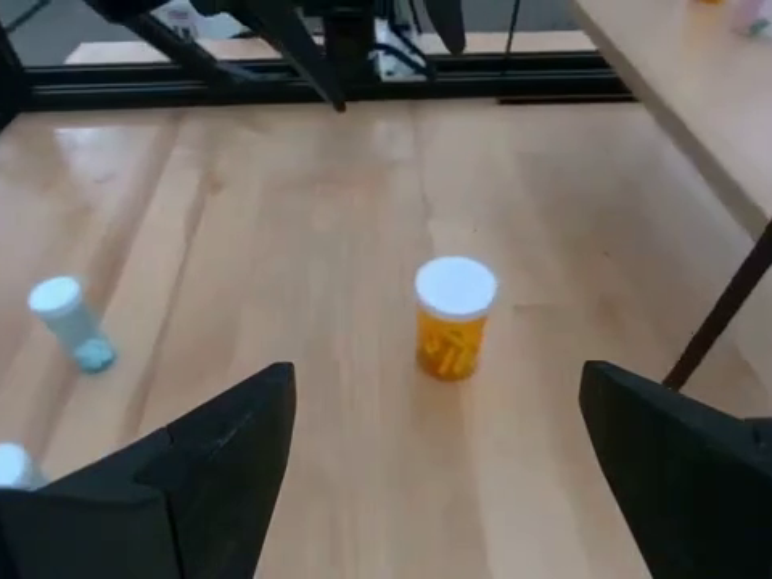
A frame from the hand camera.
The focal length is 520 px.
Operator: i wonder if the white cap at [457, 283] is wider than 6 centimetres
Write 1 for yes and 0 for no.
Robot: 0
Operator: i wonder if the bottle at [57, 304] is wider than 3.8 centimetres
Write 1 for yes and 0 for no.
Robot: 0
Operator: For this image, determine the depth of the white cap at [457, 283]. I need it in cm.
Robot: 28.5 centimetres
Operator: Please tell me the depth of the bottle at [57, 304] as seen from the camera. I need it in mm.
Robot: 281 millimetres
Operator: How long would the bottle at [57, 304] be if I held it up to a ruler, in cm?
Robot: 6.5 centimetres
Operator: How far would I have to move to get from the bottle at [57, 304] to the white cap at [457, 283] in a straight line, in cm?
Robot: 21.9 centimetres
